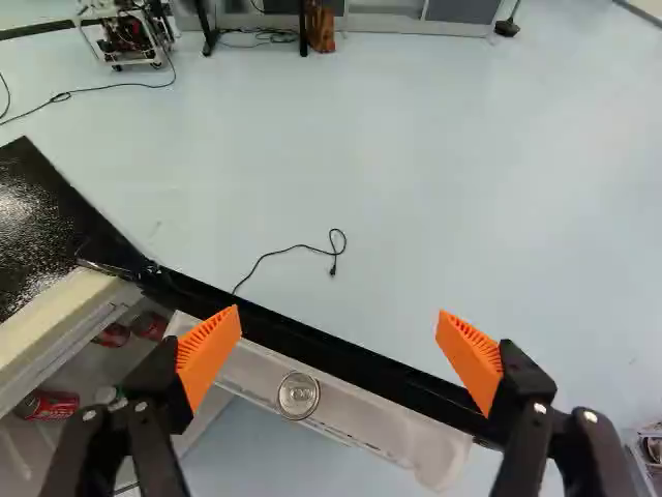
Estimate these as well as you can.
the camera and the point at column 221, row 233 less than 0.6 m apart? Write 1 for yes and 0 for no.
0

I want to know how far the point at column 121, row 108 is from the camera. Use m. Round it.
Somewhere near 1.79 m.

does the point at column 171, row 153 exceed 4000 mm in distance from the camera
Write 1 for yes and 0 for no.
0

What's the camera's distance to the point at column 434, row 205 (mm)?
About 1499 mm from the camera.

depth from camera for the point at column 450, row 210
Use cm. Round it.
I'd say 148 cm.

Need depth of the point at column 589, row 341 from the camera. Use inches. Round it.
It's roughly 45 in from the lens.

